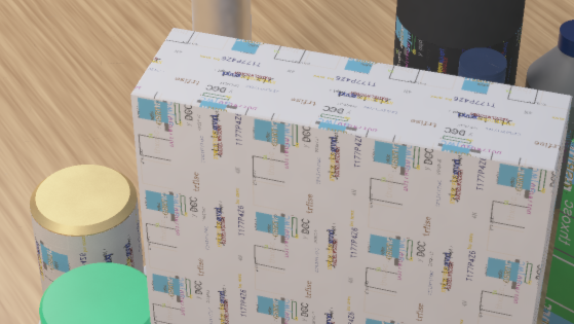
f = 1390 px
1. Tell me the depth offset from pixel 379,297 to pixel 31,303.
A: 87 centimetres
B: 40 centimetres
C: 27 centimetres
D: 59 centimetres
C
2. What's the depth of pixel 385,7 in this frame?
A: 189 centimetres
B: 285 centimetres
C: 83 centimetres
D: 125 centimetres
D
3. What's the camera's distance to pixel 251,97?
A: 35 centimetres
B: 65 centimetres
C: 19 centimetres
D: 10 centimetres
B
4. How much more remote from the camera is pixel 235,27 than pixel 224,106?
A: 73 centimetres
B: 40 centimetres
B
5. How far back from the lens is pixel 199,214?
A: 37 centimetres
B: 11 centimetres
C: 69 centimetres
D: 20 centimetres
C
6. Calculate the distance from pixel 379,297 to pixel 224,106.
A: 21 centimetres
B: 13 centimetres
C: 34 centimetres
D: 56 centimetres
B
7. What is the Euclidean distance between pixel 251,97 and pixel 235,27?
A: 65 centimetres
B: 105 centimetres
C: 40 centimetres
D: 171 centimetres
C
